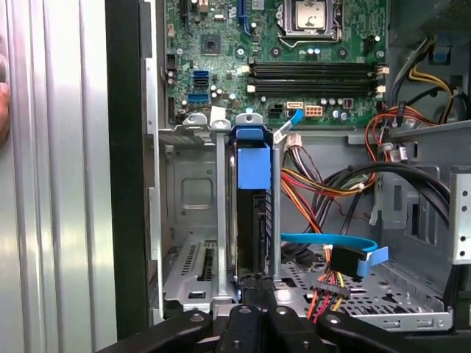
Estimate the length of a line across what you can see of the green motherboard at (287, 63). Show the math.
Actual span ≈ 24.0 cm
Endpoints: (165, 63), (383, 63)
Span in pixels = 383 − 165 = 218 px
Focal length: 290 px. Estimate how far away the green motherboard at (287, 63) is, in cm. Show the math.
Depth = focal length × actual span ÷ span in pixels = 290 × 24.0 ÷ 218 = 31.9 cm
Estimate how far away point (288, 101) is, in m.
0.33
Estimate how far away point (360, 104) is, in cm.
33.2
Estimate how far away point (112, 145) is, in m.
0.17
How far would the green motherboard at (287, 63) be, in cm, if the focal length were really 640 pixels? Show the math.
Depth = focal length × actual span ÷ span in pixels = 640 × 24.0 ÷ 218 = 70.5 cm
